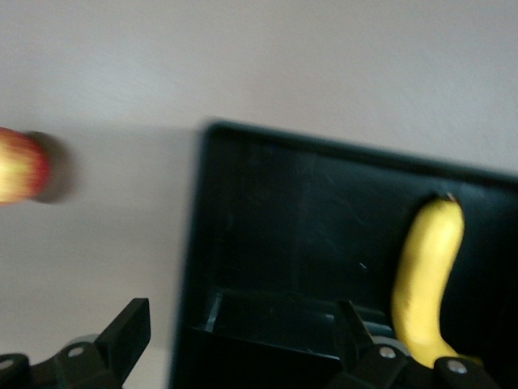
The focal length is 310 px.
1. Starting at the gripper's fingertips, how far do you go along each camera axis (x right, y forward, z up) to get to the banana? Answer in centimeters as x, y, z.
16.2, 10.9, 2.7
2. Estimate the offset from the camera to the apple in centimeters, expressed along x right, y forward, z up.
-21.2, 27.8, 3.2
